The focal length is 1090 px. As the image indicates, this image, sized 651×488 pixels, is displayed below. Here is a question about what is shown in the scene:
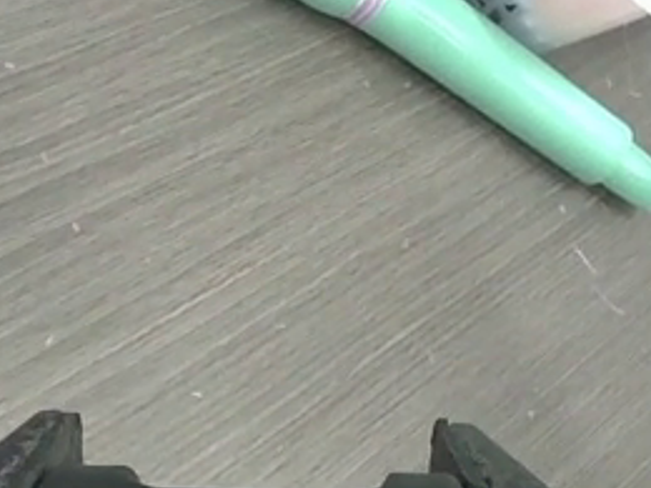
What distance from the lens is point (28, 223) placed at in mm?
357

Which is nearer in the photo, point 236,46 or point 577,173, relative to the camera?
point 236,46

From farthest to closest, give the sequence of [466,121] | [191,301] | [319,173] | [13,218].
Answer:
[466,121]
[319,173]
[191,301]
[13,218]

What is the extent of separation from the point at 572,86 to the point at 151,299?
216 millimetres

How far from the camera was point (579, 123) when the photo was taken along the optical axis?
0.475 m

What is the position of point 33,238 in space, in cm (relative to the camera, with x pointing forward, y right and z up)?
(35.6, -9.7, 0.2)

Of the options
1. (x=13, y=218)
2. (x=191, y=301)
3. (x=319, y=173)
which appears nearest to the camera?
(x=13, y=218)

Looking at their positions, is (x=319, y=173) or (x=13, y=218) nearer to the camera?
(x=13, y=218)

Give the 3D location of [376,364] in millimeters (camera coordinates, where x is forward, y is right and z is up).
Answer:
(410, 19, -46)

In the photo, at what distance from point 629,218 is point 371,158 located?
143 mm

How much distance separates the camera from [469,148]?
477 mm

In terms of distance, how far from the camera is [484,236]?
0.463 m

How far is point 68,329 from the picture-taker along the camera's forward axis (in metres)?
0.351

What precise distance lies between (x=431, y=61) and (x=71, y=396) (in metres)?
0.210

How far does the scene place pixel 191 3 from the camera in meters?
0.427

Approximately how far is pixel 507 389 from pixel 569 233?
0.292 feet

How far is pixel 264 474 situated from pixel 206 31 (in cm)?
17.4

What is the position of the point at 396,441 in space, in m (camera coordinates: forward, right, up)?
(0.401, 0.026, -0.074)

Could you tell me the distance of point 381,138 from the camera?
453 millimetres

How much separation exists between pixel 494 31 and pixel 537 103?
0.116ft

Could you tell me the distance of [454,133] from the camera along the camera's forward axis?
476mm

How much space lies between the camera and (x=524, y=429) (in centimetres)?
43.5
